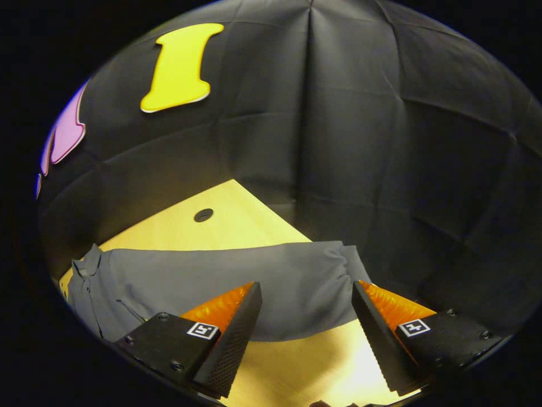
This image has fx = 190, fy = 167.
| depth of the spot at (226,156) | 54.9 cm |
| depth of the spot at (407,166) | 38.2 cm |
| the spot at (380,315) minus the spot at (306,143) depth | -48.0 cm |
